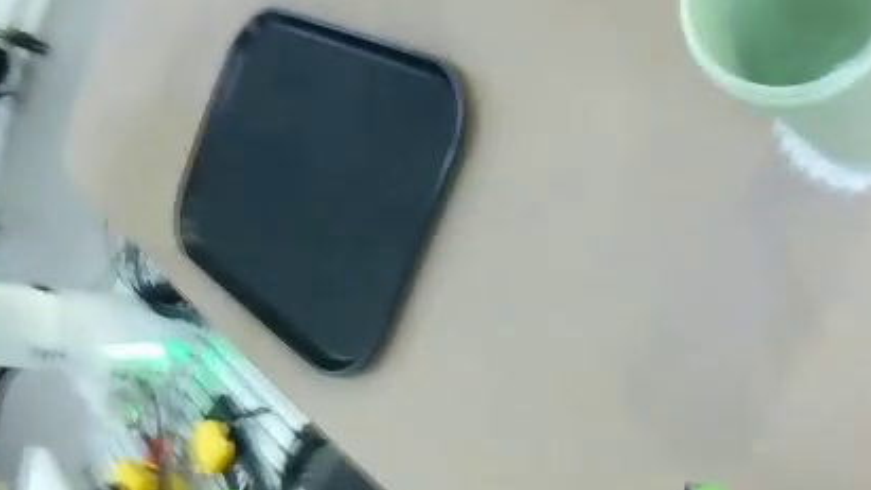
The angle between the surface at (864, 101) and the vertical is 4°.
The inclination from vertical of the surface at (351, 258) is 88°.
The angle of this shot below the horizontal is 49°.
